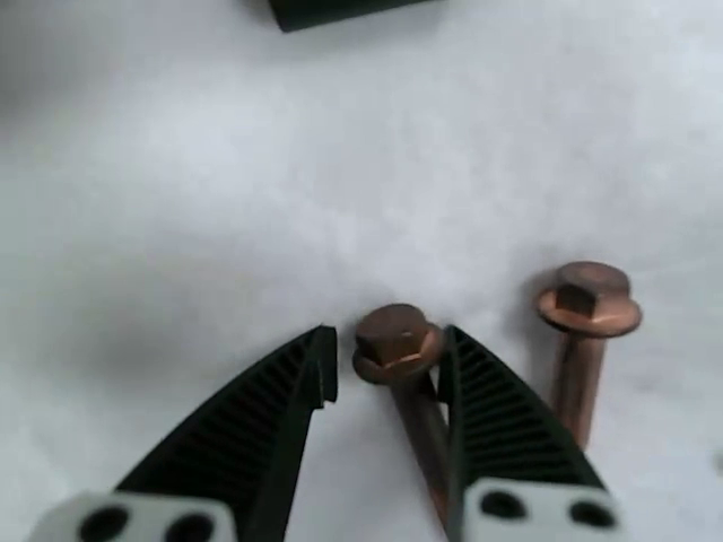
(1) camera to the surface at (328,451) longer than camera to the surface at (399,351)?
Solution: yes
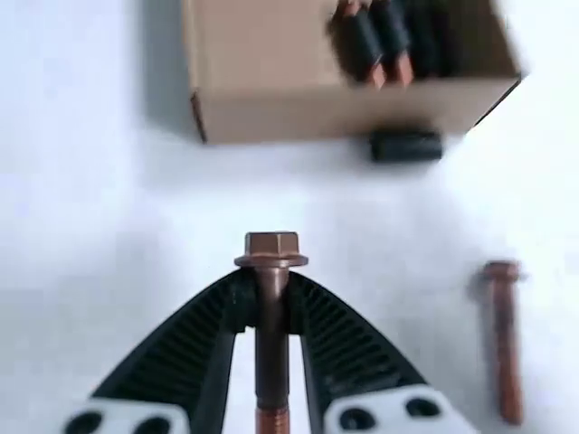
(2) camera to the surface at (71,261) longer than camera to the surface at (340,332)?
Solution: yes
